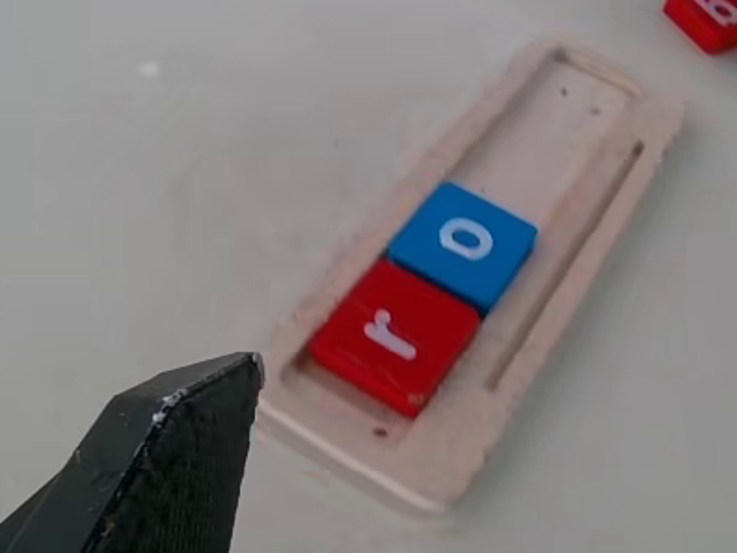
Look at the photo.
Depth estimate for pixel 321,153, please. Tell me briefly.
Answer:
Looks like 215 mm.
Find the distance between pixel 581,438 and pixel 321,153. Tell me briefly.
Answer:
Approximately 108 mm.
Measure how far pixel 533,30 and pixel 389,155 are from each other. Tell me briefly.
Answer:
It's about 84 mm.
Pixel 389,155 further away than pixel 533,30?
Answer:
no
